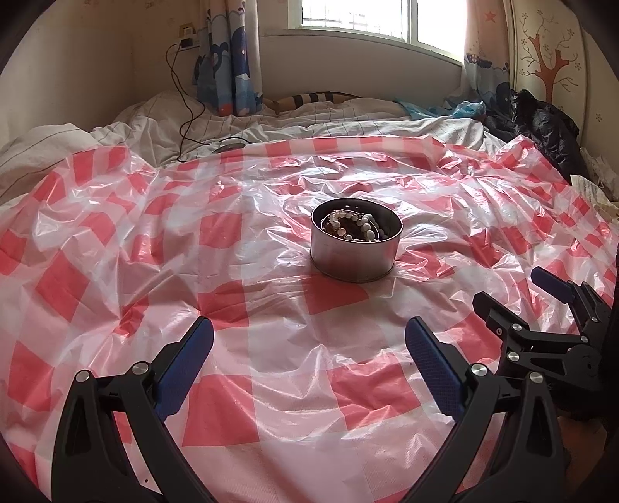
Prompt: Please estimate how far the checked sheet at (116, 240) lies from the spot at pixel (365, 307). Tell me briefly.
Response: Roughly 320 millimeters in a straight line.

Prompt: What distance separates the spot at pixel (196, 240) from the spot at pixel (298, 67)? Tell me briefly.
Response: Roughly 1001 millimeters in a straight line.

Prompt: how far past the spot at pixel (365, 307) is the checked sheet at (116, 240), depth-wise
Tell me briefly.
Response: Roughly 42 millimeters.

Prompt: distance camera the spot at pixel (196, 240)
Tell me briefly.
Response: Depth: 256 millimeters.

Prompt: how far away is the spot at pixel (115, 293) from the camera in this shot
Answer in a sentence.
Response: The depth is 210 millimeters.

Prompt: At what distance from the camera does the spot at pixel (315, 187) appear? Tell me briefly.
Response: 394 millimeters or so.

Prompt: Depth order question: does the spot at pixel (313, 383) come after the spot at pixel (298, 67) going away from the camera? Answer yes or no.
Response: No

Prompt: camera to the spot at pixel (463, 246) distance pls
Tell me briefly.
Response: 261 millimeters or so.

